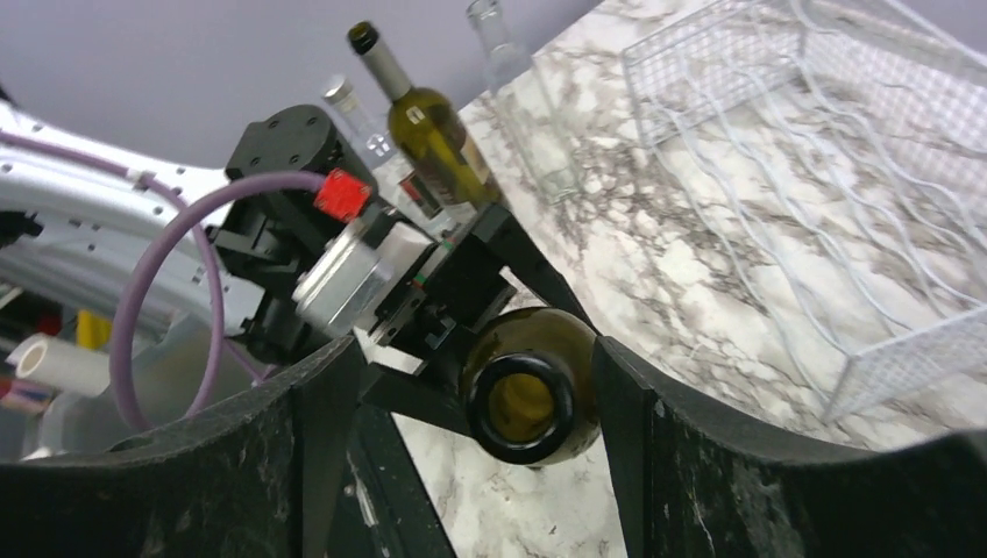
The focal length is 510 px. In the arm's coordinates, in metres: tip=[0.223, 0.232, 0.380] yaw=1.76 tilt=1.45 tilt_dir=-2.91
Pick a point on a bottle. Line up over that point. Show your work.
Bottle: pixel (516, 417)
Going straight down, the gripper lands at: (535, 405)
Gap right in the image: about -0.008 m
Gap up in the image: about -0.004 m
Image right, in the arm's axes = (cos(yaw), sin(yaw)) = (cos(1.76), sin(1.76)) = (-0.188, 0.982)
Image up, in the arm's axes = (-sin(yaw), cos(yaw)) = (-0.982, -0.188)
Move = gap right * image right + gap up * image up = -0.008 * (-0.188, 0.982) + (-0.004) * (-0.982, -0.188) = (0.005, -0.007) m
New position = tip + move = (0.223, 0.232) + (0.005, -0.007) = (0.228, 0.225) m
Length of the move = sqrt(0.005^2 + (-0.007)^2) = 0.009 m
Lined up before the move (within 0.02 m)? 0.009 < 0.02, so yes
